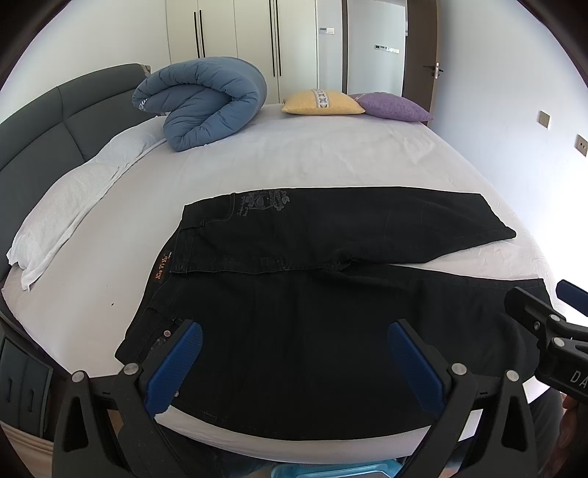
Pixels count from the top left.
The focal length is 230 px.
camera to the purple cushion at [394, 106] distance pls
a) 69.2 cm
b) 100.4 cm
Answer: b) 100.4 cm
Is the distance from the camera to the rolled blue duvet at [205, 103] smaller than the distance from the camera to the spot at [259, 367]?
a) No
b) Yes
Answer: a) No
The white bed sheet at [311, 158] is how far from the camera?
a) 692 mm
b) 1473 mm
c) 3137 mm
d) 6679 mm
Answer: a) 692 mm
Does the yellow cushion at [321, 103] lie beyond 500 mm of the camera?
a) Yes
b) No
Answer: a) Yes
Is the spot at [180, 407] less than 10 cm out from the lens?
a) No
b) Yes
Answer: a) No
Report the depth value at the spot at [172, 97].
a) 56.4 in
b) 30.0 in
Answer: b) 30.0 in
